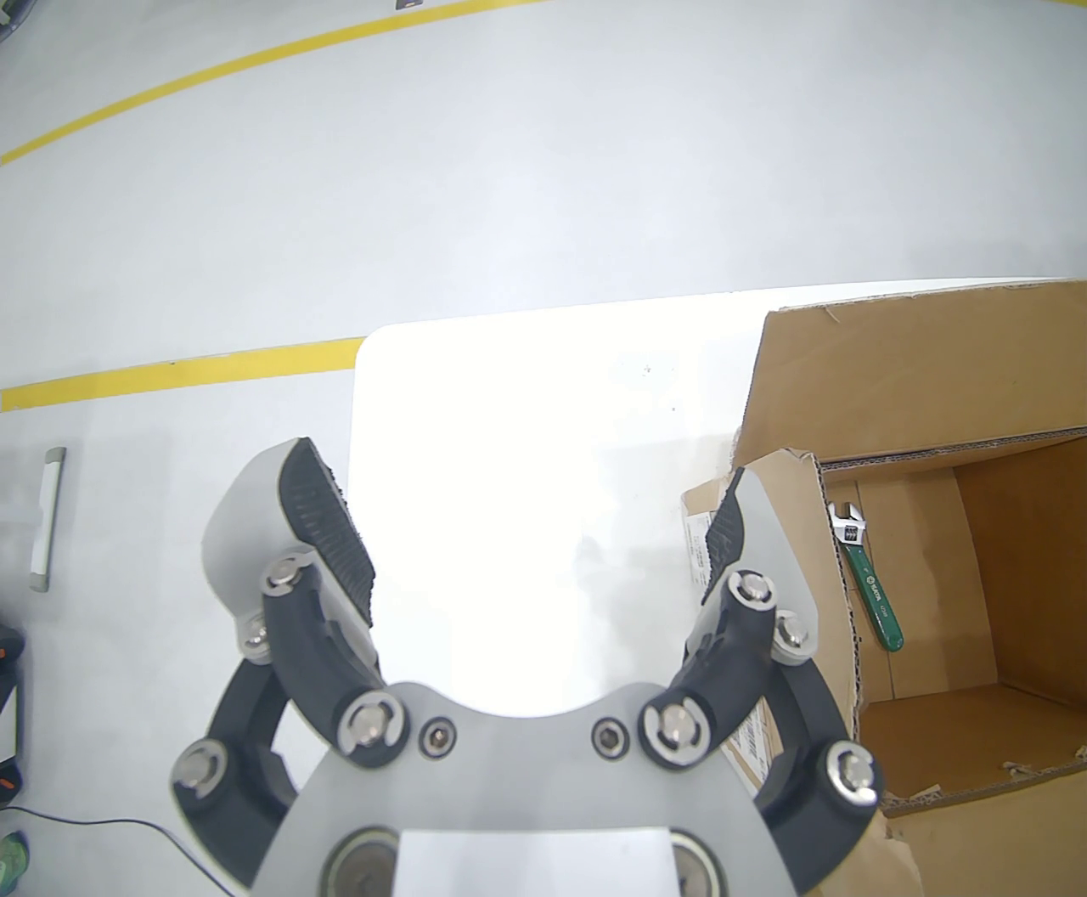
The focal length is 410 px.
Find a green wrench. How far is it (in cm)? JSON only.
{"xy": [869, 585], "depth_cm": 38.9}
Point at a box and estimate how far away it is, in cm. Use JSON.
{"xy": [918, 374], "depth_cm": 22.9}
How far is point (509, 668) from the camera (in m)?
0.43
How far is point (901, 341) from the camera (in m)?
0.21
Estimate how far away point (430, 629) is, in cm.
44.7
